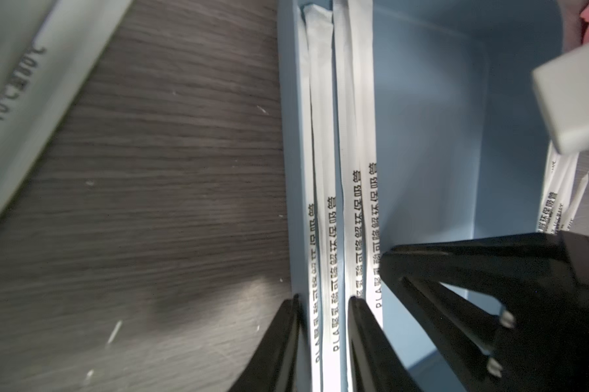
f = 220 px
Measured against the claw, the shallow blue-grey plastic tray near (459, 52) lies right.
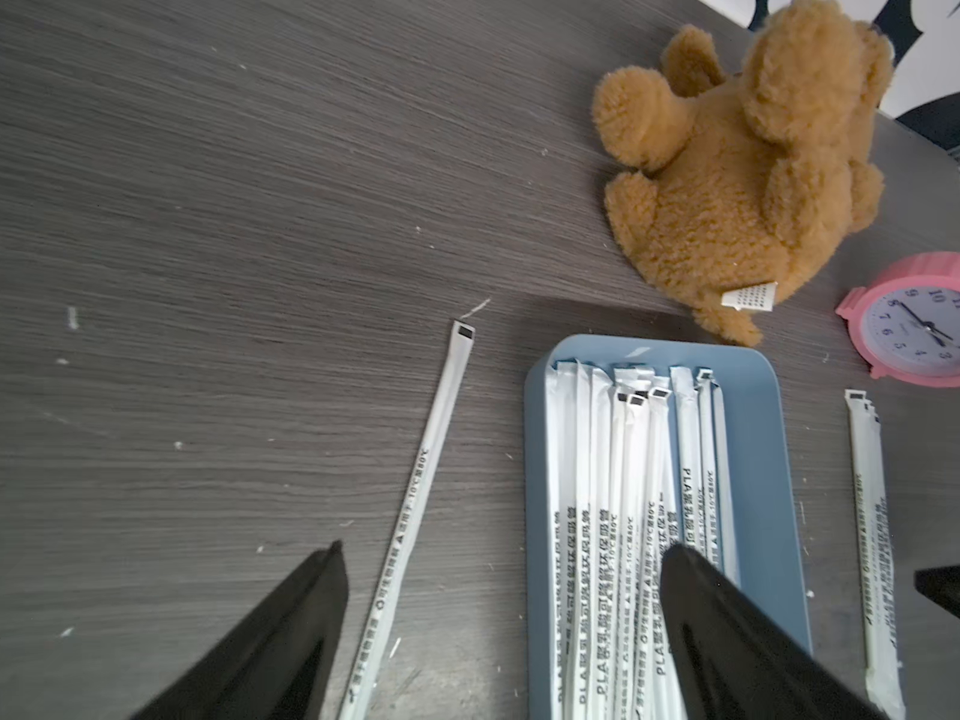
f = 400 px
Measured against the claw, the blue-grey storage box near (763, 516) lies right.
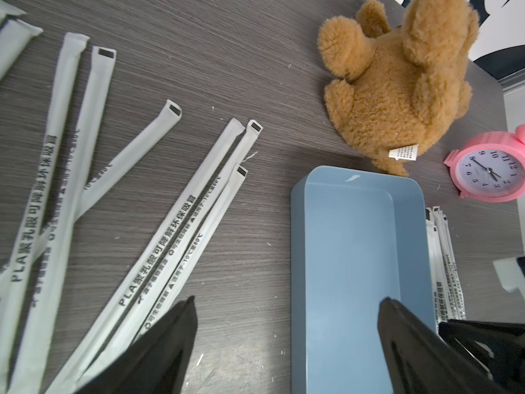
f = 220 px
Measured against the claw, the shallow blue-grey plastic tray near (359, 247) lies right.
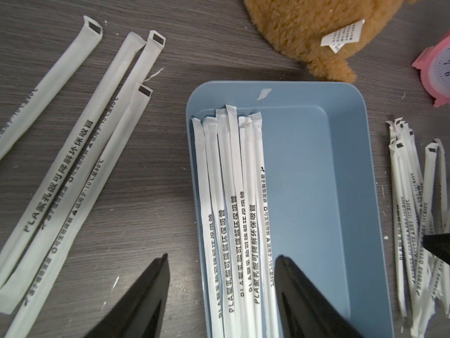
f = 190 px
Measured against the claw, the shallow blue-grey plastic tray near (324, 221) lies right.
